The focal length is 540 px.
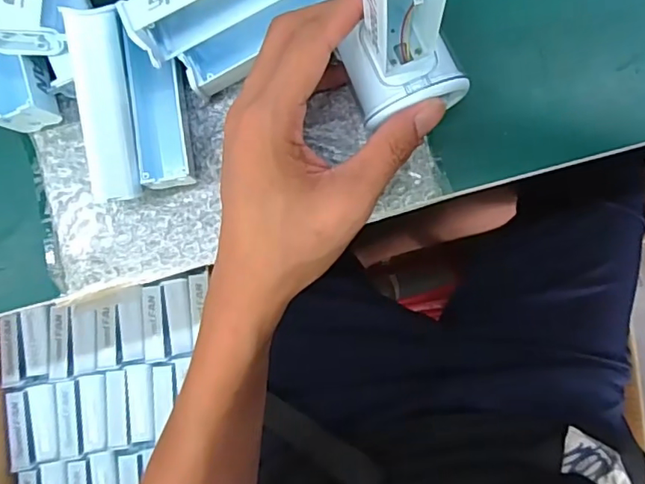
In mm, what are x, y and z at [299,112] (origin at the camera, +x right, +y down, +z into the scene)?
(-10, -59, 239)

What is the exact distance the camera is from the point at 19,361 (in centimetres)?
79.4

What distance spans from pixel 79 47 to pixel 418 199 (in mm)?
195

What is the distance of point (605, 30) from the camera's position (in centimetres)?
29.5

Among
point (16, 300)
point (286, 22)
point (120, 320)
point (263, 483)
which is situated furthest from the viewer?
point (120, 320)

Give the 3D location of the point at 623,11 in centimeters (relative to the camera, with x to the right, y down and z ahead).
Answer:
(17.5, -13.4, 29.3)

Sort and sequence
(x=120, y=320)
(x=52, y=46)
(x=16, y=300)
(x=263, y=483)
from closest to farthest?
(x=52, y=46)
(x=16, y=300)
(x=263, y=483)
(x=120, y=320)

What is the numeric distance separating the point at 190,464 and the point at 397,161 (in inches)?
7.79

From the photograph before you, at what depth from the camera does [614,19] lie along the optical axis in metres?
0.294

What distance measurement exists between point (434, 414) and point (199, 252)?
0.836 feet

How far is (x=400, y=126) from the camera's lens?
24.8 centimetres

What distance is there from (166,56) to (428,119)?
0.141 metres

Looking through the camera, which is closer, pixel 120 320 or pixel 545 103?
pixel 545 103

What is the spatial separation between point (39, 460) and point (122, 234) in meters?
0.614

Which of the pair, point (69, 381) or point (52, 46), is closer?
point (52, 46)

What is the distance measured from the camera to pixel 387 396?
0.491 metres

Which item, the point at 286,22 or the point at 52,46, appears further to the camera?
the point at 52,46

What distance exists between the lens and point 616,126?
298mm

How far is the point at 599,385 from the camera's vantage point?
496mm

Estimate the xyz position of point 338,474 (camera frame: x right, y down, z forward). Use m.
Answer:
(0.013, 0.169, 0.432)

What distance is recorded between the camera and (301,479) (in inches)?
17.50

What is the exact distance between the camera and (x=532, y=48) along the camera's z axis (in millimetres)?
299

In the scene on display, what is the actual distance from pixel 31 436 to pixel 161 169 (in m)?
0.644
